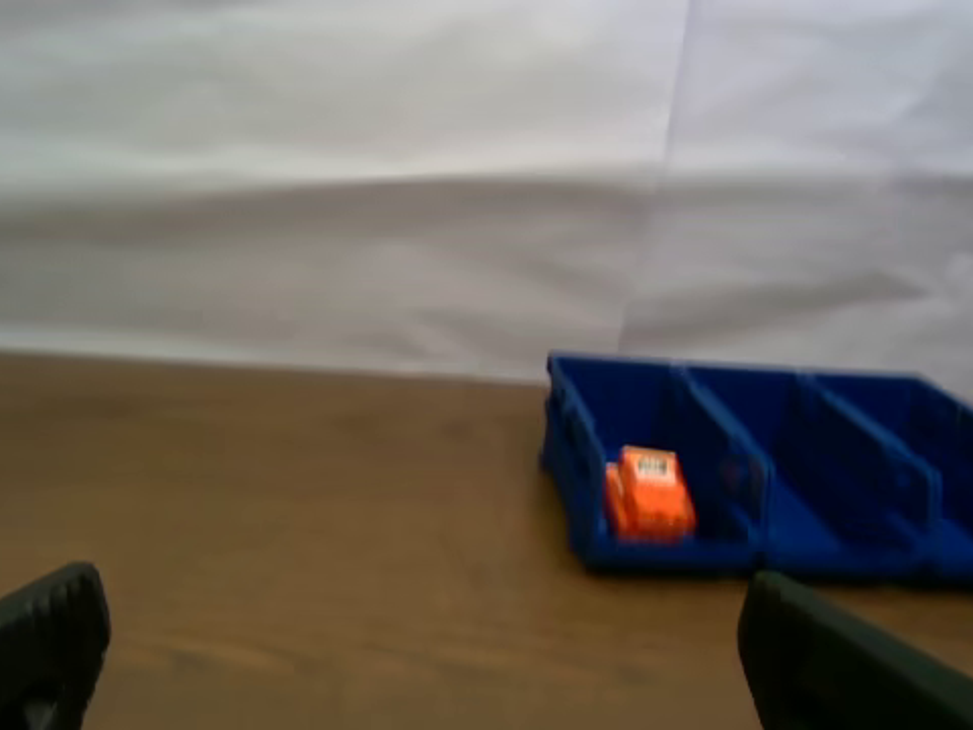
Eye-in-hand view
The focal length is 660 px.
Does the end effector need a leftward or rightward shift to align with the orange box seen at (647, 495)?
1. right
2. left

1. right

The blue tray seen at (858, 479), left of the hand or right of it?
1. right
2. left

1. right

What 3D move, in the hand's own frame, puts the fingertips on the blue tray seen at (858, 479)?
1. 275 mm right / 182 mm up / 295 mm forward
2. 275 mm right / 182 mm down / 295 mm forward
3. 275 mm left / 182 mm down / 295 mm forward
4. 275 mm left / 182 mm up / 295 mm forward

2. 275 mm right / 182 mm down / 295 mm forward

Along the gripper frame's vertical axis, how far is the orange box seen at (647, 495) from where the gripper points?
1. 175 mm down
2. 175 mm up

1. 175 mm down

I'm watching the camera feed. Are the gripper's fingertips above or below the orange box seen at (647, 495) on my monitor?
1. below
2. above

1. below

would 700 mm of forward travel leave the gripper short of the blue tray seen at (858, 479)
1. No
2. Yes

1. No

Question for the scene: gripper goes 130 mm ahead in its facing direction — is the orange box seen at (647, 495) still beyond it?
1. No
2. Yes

2. Yes

